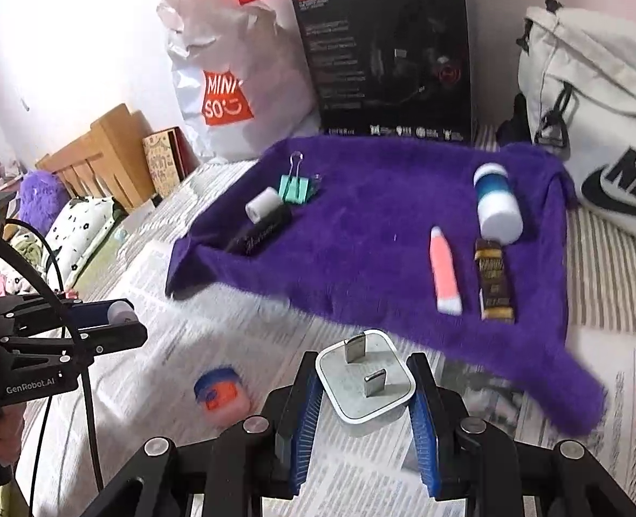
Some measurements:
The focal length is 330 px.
Can you tell how far the spot at 142,506 is from the camera?
=> 1.9in
Find which of the spot at 243,177 and the spot at 322,507 lies farther from the camera.
=> the spot at 243,177
How far from the spot at 322,507 is the spot at 398,273?
=> 6.9in
How far would I have to move to get from the spot at 173,424 to the spot at 300,433 in a straight line?
=> 7.5in
What's the as-the-crow-flies distance from the spot at 142,506 to the spot at 419,347?
=> 7.6in
How far is the spot at 173,424 from me, looking through this camera?
=> 8.3in
The spot at 419,347 — depth?
=> 8.2in
Where along the depth axis is the spot at 300,433, counting from the camera?
=> 3.0in
